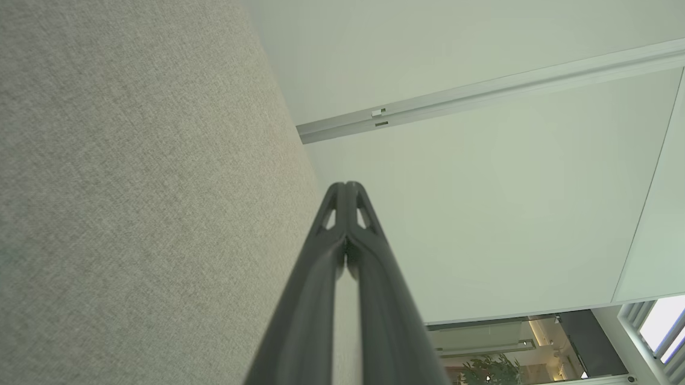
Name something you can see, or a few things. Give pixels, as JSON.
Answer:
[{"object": "window", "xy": [670, 324]}]

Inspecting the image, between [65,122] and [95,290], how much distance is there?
85mm

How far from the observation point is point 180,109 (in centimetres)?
20.9

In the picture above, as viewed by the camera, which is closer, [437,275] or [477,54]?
[477,54]

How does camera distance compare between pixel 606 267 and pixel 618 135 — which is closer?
pixel 618 135

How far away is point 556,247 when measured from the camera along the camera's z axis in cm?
102.6

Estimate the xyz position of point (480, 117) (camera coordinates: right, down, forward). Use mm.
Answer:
(361, -198, 766)

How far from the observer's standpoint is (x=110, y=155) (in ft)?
0.511

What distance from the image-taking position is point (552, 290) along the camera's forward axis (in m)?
1.157

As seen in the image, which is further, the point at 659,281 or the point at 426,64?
the point at 659,281

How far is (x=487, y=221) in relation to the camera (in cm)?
97.3

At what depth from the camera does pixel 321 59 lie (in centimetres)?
68.7

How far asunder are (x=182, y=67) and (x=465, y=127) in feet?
2.398

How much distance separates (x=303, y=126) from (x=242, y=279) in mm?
604

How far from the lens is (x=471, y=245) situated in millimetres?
1039

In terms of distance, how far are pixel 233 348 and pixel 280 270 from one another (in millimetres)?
93

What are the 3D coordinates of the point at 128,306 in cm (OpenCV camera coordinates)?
(-11.7, 6.3, 15.9)

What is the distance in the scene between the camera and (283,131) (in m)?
0.396
